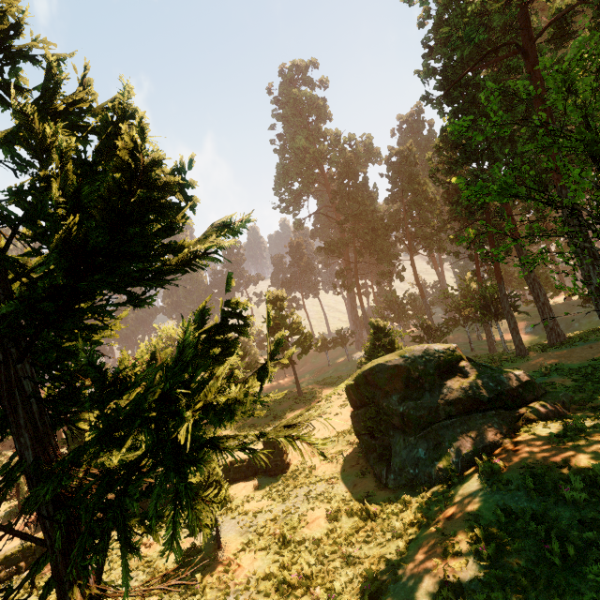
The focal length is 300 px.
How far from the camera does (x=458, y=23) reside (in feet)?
81.3

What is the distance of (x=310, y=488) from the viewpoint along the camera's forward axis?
1384 centimetres

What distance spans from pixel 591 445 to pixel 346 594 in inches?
315

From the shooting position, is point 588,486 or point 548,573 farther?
point 588,486

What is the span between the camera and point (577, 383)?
49.9 feet

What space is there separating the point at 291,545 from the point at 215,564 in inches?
108

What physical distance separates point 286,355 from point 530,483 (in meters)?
8.81

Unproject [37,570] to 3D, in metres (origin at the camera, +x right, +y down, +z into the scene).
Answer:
(-3.25, 3.34, 3.71)

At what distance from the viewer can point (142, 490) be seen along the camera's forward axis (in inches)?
212

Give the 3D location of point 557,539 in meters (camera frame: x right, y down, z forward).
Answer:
(5.58, 5.20, 6.51)

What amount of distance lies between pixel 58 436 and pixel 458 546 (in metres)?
44.6

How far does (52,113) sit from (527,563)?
12.1 metres

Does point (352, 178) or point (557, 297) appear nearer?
point (352, 178)

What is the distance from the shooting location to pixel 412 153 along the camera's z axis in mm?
43531

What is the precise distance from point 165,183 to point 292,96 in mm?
55990

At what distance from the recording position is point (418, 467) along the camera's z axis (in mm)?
11172

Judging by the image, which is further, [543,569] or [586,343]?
[586,343]

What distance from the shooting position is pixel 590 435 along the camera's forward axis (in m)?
9.11

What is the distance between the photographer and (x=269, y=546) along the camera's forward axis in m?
10.7

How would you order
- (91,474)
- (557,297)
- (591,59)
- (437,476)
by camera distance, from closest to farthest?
(91,474) → (591,59) → (437,476) → (557,297)

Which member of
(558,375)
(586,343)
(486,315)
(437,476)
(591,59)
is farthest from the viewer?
(486,315)

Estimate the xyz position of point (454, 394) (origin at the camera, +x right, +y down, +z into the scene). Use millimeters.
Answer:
(5912, 3612, 11500)

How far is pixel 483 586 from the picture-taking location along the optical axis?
636 cm
